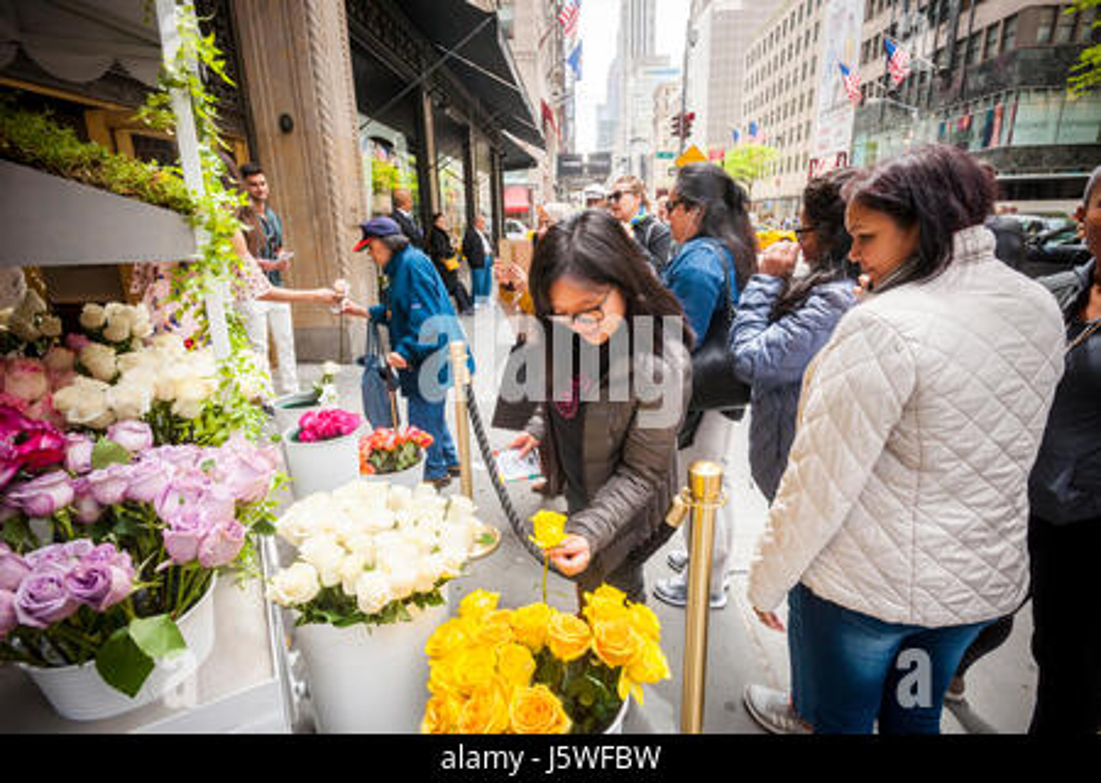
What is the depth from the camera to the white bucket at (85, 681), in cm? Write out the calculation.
Edges: (18, 666), (217, 580)
Actual size parallel to the image plane ≈ 35.4 cm
Apparent size = √((217 − 18)² + (666 − 580)²) = 217 px
Focal length ≈ 520 px
Depth = focal length × actual size / apparent size = 520 × 35.4 / 217 = 84.8 cm
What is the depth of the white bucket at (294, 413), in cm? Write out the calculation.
Edges: (273, 405), (320, 405)
Actual size parallel to the image plane ≈ 23.3 cm
Apparent size = 320 − 273 = 47 px
Depth = focal length × actual size / apparent size = 520 × 23.3 / 47 = 257.8 cm
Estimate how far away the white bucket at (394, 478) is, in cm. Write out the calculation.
Edges: (361, 475), (424, 460)
Actual size parallel to the image plane ≈ 30.2 cm
Apparent size = √((424 − 361)² + (475 − 460)²) = 65 px
Depth = focal length × actual size / apparent size = 520 × 30.2 / 65 = 241.6 cm
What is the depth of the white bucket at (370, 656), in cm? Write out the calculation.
Edges: (295, 628), (436, 628)
Actual size parallel to the image plane ≈ 26.4 cm
Apparent size = 436 − 295 = 141 px
Depth = focal length × actual size / apparent size = 520 × 26.4 / 141 = 97.4 cm
